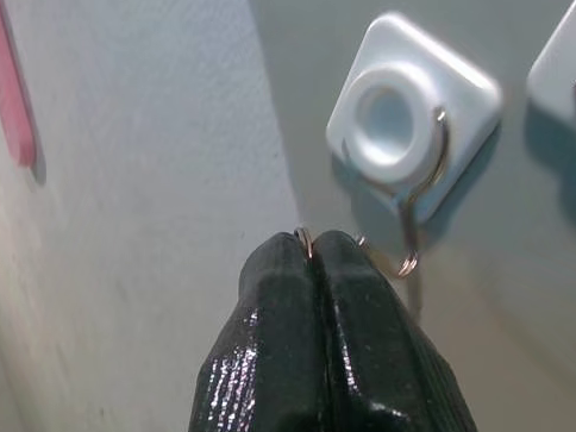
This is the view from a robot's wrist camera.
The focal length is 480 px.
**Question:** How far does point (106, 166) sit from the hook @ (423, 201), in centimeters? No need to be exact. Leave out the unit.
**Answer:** 27

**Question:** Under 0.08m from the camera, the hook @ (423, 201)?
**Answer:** no

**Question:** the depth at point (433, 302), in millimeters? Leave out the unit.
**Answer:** 122

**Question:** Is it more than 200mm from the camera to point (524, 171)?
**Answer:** no

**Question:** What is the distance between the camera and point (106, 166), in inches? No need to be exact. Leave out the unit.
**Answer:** 13

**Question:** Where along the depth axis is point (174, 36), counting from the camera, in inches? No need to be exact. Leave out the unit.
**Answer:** 8

